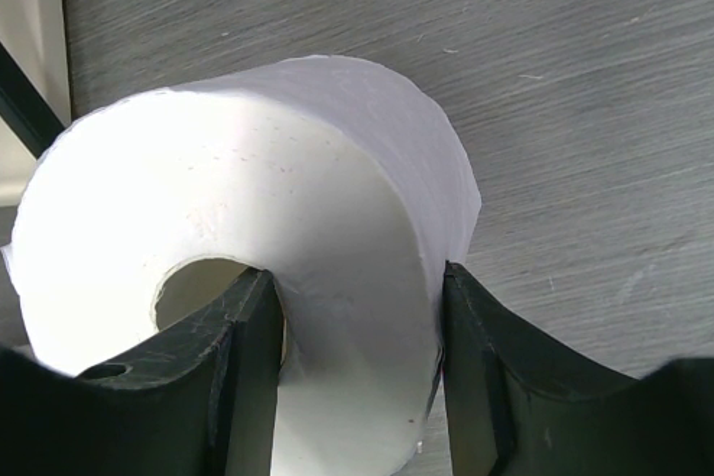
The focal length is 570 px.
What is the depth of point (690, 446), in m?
0.04
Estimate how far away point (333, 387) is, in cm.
13.1
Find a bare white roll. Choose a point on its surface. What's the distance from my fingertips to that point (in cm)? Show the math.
Where the fingertips would meet: pixel (364, 276), depth ≈ 14.9 cm
Bare white roll: pixel (317, 171), depth ≈ 11.5 cm
Ahead = object depth − fingertip depth = 11.5 − 14.9 = -3.4 cm
Right of the fingertips ≈ -0.9 cm
Down from the fingertips ≈ -2.5 cm
Straight-line distance = √(ahead² + right² + down²) = √((-3.4)² + (-0.9)² + (-2.5)²) = 4.3 cm
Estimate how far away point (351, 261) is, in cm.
12.1
